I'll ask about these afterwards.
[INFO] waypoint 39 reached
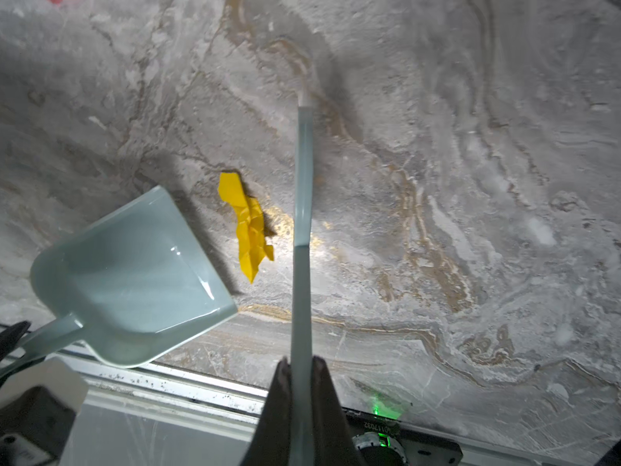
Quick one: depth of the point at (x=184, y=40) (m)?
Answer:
0.185
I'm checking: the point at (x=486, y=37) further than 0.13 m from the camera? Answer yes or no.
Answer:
Yes.
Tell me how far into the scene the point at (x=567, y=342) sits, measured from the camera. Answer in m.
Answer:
0.267
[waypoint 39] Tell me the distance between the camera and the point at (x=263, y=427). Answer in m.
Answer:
0.065
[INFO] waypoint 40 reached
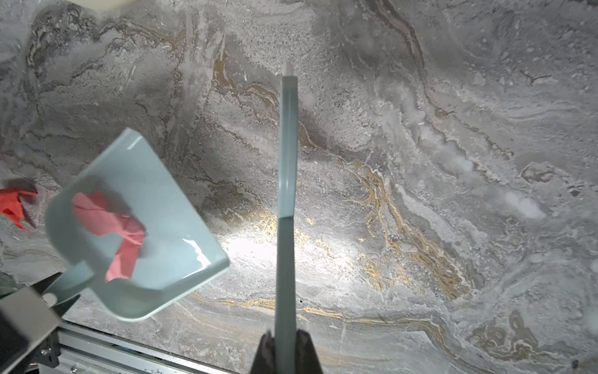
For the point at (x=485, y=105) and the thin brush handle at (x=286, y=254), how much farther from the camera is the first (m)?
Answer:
0.112
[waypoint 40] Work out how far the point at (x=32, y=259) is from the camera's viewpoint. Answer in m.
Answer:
0.372
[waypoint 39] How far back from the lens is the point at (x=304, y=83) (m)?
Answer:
0.193
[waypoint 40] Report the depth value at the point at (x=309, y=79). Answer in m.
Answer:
0.247
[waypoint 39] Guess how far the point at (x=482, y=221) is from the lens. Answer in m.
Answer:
0.227
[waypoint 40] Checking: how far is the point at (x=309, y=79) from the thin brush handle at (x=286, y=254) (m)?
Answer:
0.181
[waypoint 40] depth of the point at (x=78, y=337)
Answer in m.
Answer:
0.380
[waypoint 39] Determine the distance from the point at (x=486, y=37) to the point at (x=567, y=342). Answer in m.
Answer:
0.273
